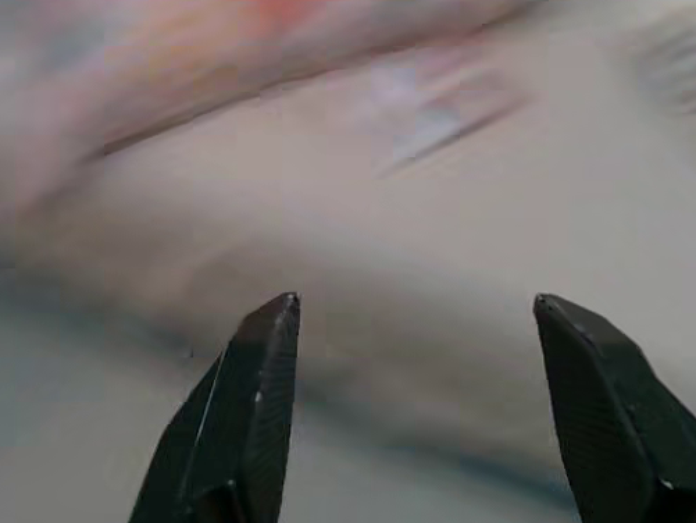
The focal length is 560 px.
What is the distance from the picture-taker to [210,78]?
53.9 cm

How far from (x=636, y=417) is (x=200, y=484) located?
5.6 cm

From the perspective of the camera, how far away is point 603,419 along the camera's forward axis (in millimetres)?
79

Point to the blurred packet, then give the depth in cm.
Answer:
[435, 107], 63.0 cm

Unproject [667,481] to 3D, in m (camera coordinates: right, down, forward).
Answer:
(0.038, 0.026, 0.066)

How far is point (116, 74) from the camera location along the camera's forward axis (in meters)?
0.506

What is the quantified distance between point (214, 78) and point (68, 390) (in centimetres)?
54.1

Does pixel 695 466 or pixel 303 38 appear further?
pixel 303 38

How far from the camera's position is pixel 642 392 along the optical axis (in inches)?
3.02

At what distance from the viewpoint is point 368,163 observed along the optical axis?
56.0 cm

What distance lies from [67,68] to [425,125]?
0.348 m

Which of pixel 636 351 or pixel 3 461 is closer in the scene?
pixel 636 351

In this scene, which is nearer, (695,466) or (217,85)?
(695,466)

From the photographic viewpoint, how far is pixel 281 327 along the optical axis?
3.85 inches

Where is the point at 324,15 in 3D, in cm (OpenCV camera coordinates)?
(-2.3, -24.4, 55.1)

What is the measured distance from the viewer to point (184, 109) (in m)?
0.547

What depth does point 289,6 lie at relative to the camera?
1.775ft
